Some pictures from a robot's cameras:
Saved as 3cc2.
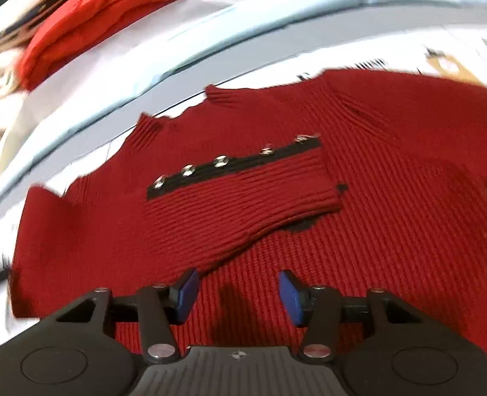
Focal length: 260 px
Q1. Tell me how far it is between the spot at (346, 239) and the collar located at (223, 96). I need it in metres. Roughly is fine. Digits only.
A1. 0.22

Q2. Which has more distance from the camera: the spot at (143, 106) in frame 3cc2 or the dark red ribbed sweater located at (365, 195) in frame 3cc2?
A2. spot at (143, 106) in frame 3cc2

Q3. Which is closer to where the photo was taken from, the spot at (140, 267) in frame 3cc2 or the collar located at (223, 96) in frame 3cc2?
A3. spot at (140, 267) in frame 3cc2

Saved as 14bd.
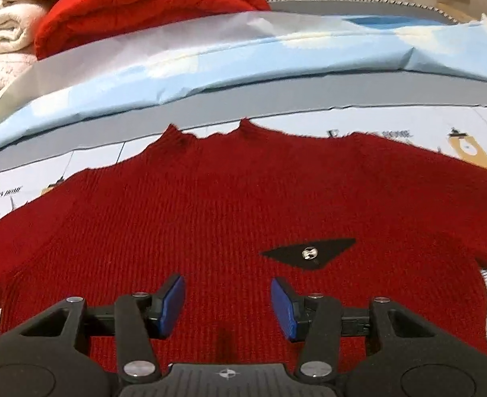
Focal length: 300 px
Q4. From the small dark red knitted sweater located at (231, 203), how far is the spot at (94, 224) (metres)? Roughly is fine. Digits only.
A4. 0.16

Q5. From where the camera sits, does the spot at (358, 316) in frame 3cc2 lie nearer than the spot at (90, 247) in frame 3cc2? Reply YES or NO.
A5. YES

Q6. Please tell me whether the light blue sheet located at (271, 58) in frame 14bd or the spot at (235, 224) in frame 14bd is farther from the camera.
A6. light blue sheet located at (271, 58) in frame 14bd

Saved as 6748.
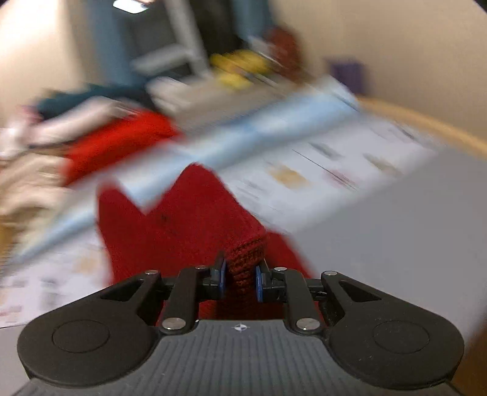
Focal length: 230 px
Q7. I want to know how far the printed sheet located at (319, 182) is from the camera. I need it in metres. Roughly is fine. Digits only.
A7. 0.56

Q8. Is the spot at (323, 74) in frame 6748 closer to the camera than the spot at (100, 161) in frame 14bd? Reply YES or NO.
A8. NO

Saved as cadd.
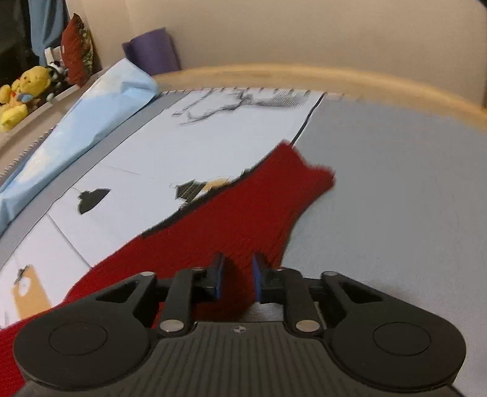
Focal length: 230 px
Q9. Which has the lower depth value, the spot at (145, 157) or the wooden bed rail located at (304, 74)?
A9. spot at (145, 157)

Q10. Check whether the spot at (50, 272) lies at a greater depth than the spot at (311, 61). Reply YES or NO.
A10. NO

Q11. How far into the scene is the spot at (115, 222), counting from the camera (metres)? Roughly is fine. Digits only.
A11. 0.23

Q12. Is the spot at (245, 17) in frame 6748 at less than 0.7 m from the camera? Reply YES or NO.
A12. NO

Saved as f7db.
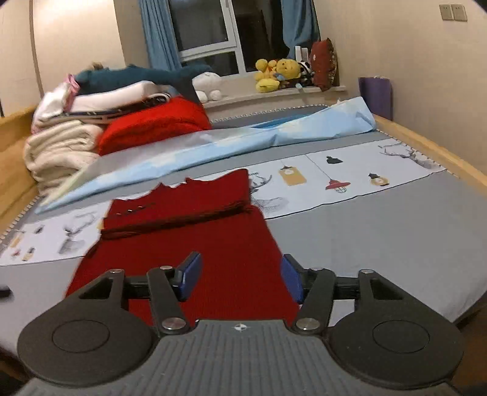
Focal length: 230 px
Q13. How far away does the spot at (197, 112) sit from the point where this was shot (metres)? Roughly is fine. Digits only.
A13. 1.06

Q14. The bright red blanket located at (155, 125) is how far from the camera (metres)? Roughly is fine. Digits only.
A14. 0.95

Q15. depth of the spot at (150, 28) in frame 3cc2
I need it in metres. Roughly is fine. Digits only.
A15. 0.50

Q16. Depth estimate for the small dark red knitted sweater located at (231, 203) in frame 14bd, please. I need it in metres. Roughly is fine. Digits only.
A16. 0.32

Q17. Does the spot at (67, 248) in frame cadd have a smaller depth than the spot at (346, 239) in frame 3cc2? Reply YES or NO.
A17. NO

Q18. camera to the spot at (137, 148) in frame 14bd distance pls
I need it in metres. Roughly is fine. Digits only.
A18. 0.42

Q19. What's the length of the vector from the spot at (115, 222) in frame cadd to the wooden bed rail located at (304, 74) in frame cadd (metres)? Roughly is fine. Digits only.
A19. 0.42

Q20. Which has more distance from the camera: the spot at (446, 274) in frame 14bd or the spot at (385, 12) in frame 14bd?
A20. spot at (385, 12) in frame 14bd

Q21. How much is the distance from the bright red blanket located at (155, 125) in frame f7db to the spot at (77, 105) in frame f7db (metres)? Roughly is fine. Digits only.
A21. 0.56

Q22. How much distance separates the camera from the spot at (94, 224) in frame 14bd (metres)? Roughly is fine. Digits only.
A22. 0.32

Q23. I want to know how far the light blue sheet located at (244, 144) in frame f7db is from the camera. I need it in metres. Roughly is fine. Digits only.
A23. 0.96

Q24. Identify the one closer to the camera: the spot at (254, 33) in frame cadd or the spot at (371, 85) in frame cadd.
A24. spot at (371, 85) in frame cadd

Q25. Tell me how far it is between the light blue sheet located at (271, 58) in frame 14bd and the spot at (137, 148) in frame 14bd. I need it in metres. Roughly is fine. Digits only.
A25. 0.31

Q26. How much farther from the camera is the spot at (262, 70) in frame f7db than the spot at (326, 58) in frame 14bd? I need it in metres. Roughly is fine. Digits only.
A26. 1.01

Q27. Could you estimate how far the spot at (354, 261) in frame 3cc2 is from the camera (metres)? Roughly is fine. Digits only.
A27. 0.17

